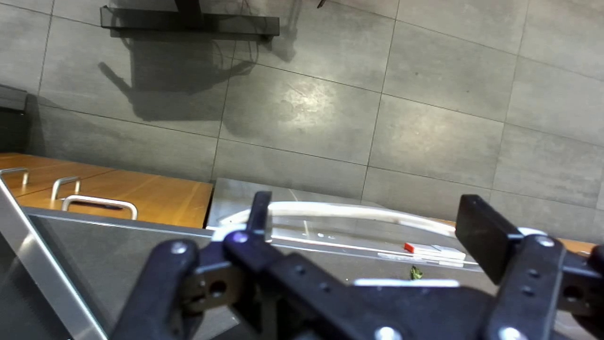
### the depth at the point at <401, 118>, in m?
1.47 metres

### What is the distance between the camera and the point at <331, 133>, in m?
1.41 metres

### How far into the scene is the point at <220, 146>, counting from the camera, in m?
1.32 metres

### Please tell me the depth of the point at <342, 196> as seen from the camera. I need it in m.
1.44 metres

